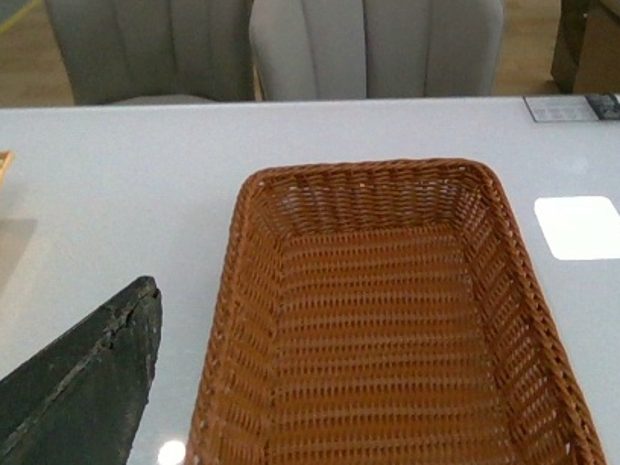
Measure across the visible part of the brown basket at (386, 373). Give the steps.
Physical size ≈ 24.4 cm
Opposite edges: (210, 338), (558, 338)
Apparent size = 558 - 210 = 348 px
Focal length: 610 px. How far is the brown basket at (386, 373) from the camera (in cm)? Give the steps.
Distance = focal length · physical size / apparent size = 610 · 24.4 / 348 = 42.8 cm
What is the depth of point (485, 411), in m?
0.438
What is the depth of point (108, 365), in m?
0.080
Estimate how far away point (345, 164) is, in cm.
60.0
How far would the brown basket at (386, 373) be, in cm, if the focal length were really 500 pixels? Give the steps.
Distance = focal length · physical size / apparent size = 500 · 24.4 / 348 = 35.1 cm
